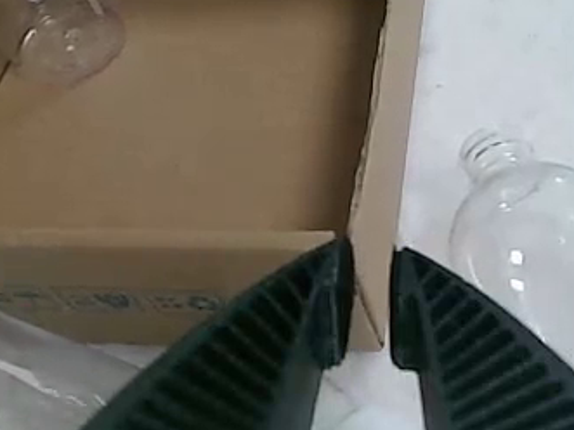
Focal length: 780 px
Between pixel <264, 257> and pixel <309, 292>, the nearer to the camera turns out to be pixel <309, 292>.
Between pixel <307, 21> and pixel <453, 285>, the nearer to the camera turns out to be pixel <453, 285>.
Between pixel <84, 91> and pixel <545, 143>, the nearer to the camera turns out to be pixel <545, 143>.
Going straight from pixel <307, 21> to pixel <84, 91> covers ninety millimetres.
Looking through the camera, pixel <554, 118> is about two hundred fifty-eight millimetres away.
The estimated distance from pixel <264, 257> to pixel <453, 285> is sixty millimetres.
